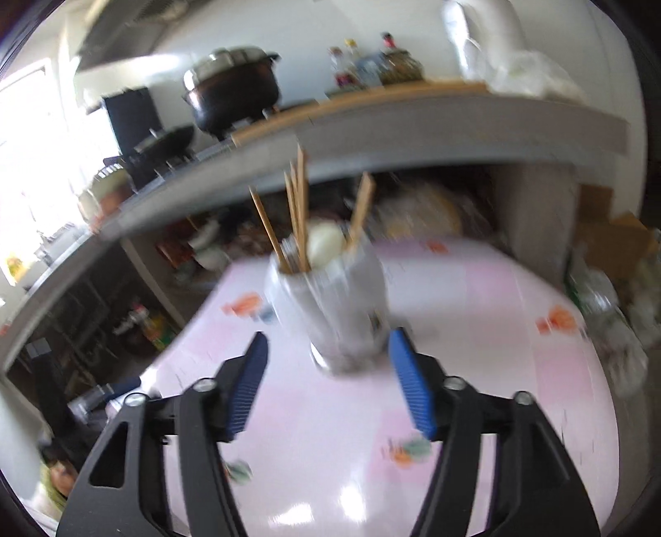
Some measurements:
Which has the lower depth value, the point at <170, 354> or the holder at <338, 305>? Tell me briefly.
The closer one is the holder at <338, 305>.

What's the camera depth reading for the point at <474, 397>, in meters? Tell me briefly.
0.065 m.

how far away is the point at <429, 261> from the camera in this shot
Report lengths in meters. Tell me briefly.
0.465 m or so.

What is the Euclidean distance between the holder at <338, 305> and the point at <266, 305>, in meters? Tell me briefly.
Roughly 0.297 m in a straight line.

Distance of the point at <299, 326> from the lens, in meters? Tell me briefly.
Looks like 0.284 m.

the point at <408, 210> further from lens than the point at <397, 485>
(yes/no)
yes

